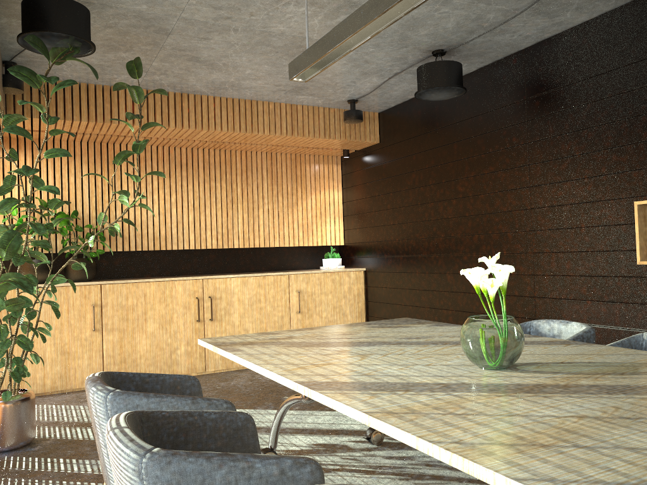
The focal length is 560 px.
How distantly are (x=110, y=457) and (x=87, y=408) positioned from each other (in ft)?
14.5

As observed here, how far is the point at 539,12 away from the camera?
189 inches

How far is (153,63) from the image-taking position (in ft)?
18.6

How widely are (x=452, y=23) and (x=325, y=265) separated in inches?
175

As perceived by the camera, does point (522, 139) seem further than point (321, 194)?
No

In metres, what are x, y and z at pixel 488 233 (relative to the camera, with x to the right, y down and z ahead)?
(1.80, -0.10, 6.11)

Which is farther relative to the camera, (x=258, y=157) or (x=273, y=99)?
(x=258, y=157)

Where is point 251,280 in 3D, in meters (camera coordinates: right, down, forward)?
(-0.98, 0.52, 7.58)

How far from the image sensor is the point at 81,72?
5863 mm

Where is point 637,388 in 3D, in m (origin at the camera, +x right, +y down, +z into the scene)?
(1.22, 0.57, 2.18)

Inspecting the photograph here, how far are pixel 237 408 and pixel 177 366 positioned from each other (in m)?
1.81

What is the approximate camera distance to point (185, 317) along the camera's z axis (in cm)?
716

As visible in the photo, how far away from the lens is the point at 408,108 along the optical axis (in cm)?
736

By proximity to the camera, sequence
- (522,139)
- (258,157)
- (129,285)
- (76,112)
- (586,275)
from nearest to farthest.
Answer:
(586,275)
(522,139)
(76,112)
(129,285)
(258,157)

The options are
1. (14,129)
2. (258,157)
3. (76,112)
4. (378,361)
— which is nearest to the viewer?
(378,361)

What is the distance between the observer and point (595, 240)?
195 inches

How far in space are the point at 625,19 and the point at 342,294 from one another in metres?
4.96

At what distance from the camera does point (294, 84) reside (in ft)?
21.5

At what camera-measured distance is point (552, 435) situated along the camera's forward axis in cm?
167

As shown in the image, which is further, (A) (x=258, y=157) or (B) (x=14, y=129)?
(A) (x=258, y=157)

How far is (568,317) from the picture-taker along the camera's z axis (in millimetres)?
5216

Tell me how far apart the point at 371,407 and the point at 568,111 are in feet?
13.7

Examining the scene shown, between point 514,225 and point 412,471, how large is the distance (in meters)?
2.96
